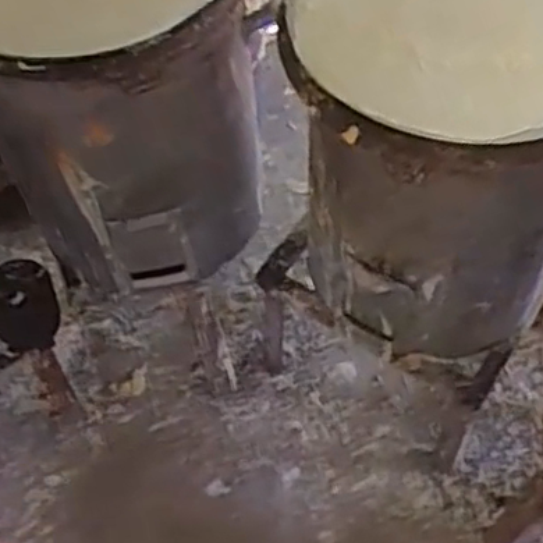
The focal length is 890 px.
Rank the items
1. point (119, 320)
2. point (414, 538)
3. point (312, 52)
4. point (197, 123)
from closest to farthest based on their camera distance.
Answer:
point (312, 52)
point (197, 123)
point (414, 538)
point (119, 320)

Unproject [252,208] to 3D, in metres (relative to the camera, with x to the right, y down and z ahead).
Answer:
(-0.028, -0.096, 1.359)

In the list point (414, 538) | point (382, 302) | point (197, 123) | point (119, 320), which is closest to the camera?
point (197, 123)

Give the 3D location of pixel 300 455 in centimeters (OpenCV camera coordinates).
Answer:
(5.1, 32.9, 158.7)

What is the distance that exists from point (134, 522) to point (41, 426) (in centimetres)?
28.4

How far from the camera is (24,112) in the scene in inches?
45.12

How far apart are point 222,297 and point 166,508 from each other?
42.5 centimetres

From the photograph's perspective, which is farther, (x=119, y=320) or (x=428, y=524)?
(x=119, y=320)

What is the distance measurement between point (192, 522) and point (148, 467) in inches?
5.18

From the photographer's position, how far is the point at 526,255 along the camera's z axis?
3.637 feet

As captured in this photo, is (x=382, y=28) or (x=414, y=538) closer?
(x=382, y=28)

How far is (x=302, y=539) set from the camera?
151.1cm

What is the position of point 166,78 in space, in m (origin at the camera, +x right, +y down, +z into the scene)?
(-0.121, -0.223, 1.039)

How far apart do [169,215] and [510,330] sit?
1.729 ft

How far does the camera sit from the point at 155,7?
1281 millimetres

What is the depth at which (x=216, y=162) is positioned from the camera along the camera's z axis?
121.0cm

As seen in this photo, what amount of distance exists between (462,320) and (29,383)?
0.90 metres

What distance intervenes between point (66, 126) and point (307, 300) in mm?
468

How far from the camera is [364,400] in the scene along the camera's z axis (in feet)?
5.34

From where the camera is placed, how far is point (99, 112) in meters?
1.09

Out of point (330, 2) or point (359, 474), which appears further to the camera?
point (359, 474)

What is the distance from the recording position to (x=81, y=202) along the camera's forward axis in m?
1.24

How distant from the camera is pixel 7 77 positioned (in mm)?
1059
